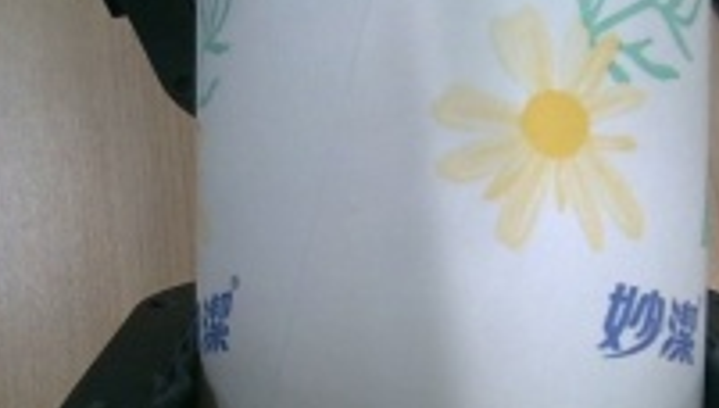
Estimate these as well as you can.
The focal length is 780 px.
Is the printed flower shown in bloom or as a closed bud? In bloom, petals spread open
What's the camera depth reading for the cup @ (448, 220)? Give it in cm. 6.3 cm.
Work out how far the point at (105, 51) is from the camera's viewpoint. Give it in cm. 19.3 cm.
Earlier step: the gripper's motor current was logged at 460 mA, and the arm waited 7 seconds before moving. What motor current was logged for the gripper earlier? The gripper's motor current was logged at 460 mA.
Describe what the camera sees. A white, curved object that looks like a paper cup fills most of the view, printed with a yellow flower, green sprigs and blue Chinese characters. Dark gripper parts show at its sides. Behind it is a light brown surface that looks like wood.
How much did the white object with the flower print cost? Can't tell from the photo
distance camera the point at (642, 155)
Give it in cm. 6.7 cm.
